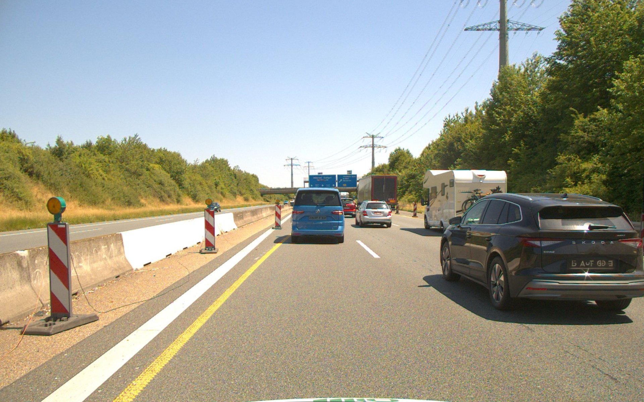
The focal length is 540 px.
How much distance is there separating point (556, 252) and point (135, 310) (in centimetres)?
553

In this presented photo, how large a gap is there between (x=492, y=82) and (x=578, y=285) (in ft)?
184

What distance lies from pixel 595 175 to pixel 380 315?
26434 millimetres

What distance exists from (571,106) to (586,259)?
34.0 m

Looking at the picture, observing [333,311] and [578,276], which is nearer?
[578,276]

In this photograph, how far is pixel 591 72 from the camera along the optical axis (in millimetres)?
36483

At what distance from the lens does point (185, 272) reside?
11.0 m

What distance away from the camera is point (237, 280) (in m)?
10.2

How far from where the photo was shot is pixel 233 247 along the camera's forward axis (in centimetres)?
1650

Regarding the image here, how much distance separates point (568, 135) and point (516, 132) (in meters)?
14.7

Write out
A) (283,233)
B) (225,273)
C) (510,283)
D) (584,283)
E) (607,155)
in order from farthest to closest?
1. (607,155)
2. (283,233)
3. (225,273)
4. (510,283)
5. (584,283)

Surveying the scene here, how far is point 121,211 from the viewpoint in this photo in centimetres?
6355

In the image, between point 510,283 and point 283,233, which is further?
point 283,233

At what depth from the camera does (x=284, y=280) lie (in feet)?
33.2

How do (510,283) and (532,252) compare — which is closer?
(532,252)

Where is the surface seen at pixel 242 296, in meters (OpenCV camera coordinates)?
(-1.32, 1.47, 8.41)

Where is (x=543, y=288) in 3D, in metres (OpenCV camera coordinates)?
(2.65, 1.06, 6.63)

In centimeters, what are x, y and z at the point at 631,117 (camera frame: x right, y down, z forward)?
(1570, -395, 2796)

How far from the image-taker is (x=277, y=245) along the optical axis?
17.6 metres

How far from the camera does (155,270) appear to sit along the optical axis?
11579 mm

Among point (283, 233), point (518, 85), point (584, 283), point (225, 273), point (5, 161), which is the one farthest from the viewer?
point (518, 85)

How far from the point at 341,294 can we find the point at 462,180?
15.2m

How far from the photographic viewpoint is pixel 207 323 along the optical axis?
6.60 meters
